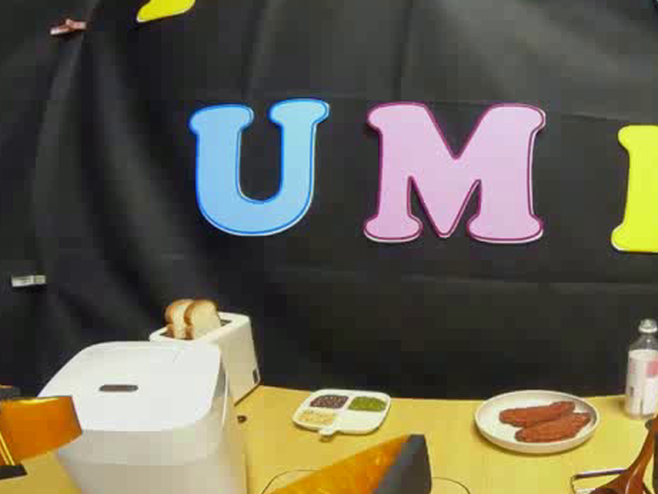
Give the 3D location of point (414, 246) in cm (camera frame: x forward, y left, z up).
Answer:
(89.3, -16.9, 0.2)

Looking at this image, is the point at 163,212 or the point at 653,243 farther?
the point at 163,212

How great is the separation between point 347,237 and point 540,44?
1.984ft

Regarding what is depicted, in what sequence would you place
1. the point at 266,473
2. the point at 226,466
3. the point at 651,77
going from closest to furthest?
the point at 226,466 < the point at 266,473 < the point at 651,77

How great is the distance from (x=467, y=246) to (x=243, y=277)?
48.1cm

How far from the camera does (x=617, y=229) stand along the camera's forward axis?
786 mm

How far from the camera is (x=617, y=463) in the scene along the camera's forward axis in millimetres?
474

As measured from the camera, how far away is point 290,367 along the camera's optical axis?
986 millimetres

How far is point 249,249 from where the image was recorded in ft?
3.195

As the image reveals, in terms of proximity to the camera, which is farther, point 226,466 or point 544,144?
point 544,144

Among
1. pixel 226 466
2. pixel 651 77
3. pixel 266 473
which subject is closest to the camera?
pixel 226 466

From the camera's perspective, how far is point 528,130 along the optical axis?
0.818 meters

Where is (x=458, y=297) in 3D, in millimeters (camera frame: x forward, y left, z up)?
(876, -254, -115)

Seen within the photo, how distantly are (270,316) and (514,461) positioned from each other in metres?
0.596

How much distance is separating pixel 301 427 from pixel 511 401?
1.218 ft

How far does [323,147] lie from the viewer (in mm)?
919

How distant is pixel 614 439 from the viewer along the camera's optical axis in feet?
1.770

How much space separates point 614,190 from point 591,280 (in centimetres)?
22.0

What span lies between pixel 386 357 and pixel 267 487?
1.480 feet

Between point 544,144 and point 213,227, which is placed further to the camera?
point 213,227

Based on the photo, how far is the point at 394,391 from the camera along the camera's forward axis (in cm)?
93.2

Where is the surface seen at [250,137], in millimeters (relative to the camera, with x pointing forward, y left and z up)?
(938, 181, 247)

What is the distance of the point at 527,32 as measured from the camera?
80.3 centimetres
